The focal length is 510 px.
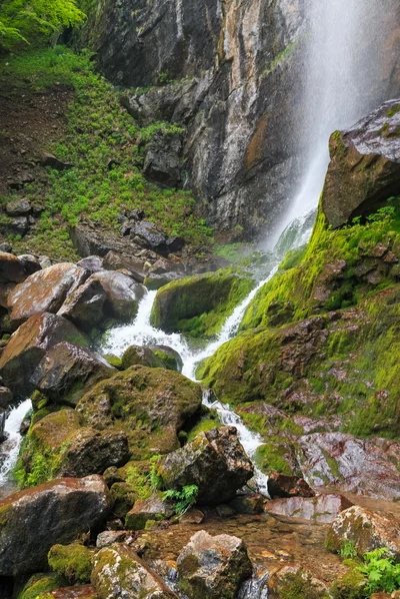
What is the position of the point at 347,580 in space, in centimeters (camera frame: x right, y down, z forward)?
(109, 209, 376)

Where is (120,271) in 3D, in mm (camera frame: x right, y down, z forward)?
(-2803, -1005, 17875)

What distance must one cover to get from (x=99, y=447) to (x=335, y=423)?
3882 mm

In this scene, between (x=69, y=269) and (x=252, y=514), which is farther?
(x=69, y=269)

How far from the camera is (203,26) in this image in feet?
87.7

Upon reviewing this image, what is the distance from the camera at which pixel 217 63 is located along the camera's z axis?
2588 centimetres

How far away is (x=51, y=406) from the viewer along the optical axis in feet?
34.2

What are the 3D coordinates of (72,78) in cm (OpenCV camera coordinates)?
(-751, -1305, 2988)

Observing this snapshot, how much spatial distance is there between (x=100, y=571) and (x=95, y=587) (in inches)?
4.8

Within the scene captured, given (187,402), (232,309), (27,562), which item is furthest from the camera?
(232,309)

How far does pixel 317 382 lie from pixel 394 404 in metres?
1.57

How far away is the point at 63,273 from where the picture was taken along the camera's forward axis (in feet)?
51.0

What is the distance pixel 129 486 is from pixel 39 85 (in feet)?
90.6

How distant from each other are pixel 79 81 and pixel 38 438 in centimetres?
2689

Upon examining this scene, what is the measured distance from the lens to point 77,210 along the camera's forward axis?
23.7m

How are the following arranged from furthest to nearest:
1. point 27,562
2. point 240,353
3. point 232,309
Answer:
1. point 232,309
2. point 240,353
3. point 27,562

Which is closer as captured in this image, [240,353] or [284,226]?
[240,353]

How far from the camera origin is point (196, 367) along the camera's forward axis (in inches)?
501

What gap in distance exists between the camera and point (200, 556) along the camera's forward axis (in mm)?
4160

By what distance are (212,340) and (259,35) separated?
17.3 metres

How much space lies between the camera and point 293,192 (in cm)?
2253

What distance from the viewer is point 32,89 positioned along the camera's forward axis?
28.0 meters

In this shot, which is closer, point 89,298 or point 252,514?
point 252,514
